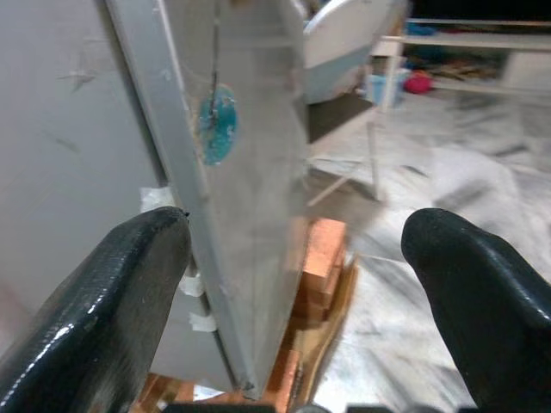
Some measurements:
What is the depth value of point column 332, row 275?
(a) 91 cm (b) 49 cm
a
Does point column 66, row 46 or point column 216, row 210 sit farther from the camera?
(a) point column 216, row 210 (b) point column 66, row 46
a
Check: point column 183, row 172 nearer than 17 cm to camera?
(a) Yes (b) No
b
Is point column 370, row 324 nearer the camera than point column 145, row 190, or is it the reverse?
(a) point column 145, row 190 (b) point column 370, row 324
a
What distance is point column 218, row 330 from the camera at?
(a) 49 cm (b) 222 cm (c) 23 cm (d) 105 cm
a
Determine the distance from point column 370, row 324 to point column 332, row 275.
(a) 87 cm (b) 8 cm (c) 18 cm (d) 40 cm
c
